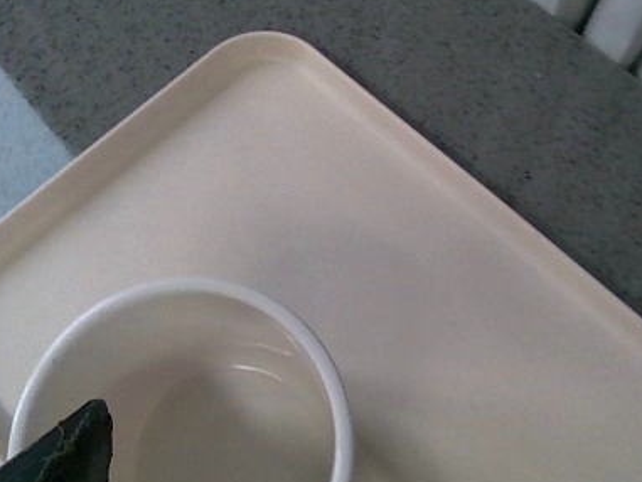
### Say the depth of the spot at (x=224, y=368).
Looks like 10.7 inches.

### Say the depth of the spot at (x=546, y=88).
Looks like 12.8 inches.

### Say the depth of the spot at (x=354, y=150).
Looks like 12.4 inches.

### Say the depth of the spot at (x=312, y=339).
Looks like 7.6 inches.

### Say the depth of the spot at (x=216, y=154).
Looks like 12.5 inches.

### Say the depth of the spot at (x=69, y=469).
Looks like 3.3 inches.

